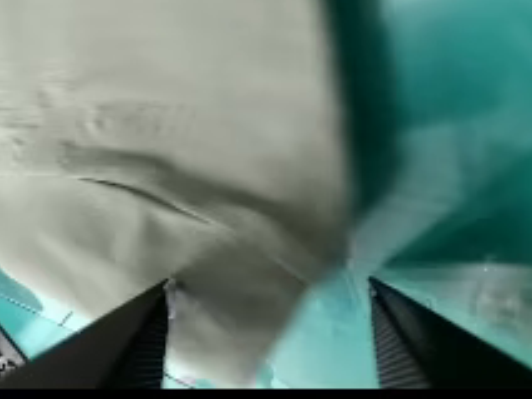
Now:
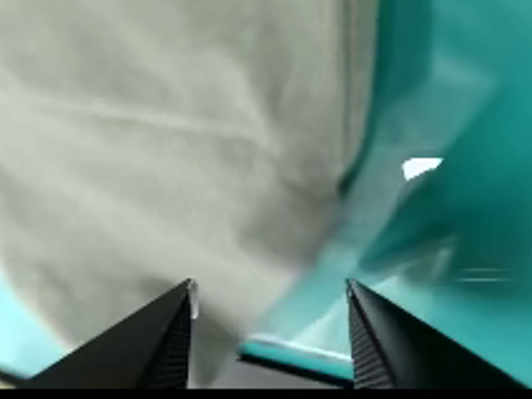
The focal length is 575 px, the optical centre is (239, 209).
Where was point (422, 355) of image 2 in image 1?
on the gripper
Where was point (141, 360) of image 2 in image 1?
on the gripper
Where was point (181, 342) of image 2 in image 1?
on the gripper
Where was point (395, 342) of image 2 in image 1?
on the gripper
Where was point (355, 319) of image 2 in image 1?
on the gripper
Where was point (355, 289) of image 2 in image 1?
on the gripper
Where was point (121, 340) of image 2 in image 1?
on the gripper
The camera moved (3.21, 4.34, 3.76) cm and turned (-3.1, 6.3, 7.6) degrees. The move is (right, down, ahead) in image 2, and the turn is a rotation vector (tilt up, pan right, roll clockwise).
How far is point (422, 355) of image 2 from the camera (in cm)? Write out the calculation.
Same point in image 1: it moves with the camera, so can't triangulate
Depth by eye ≈ 12.0 cm
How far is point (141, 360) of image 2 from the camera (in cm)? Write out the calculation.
Same point in image 1: it moves with the camera, so can't triangulate
Depth by eye ≈ 11.5 cm
